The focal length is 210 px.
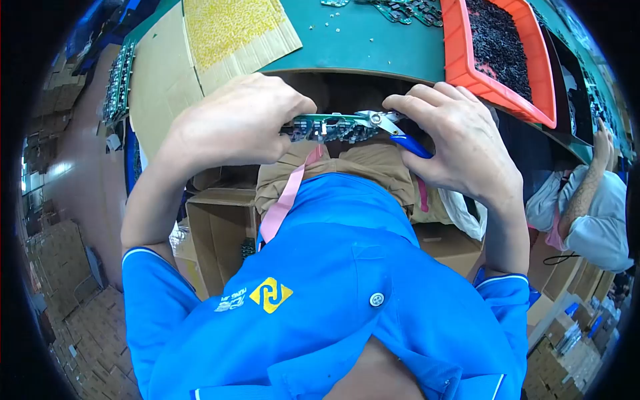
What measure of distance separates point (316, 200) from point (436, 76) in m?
0.274

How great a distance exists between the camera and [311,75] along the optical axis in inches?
17.17

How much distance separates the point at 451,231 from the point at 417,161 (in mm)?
855

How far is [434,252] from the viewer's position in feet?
2.592

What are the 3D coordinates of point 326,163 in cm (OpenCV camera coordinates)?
(-1.0, -10.5, 42.1)

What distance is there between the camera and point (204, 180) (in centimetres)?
73.8

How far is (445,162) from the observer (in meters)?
0.152

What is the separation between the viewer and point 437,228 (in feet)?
2.902

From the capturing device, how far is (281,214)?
32.9 cm

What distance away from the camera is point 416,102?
0.484 feet

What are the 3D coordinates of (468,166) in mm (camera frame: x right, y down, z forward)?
(113, -38, 138)

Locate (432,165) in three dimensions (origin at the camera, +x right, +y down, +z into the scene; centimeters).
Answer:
(9.3, -4.5, 16.9)

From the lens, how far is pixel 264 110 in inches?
5.11

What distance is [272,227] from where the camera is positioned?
0.318m
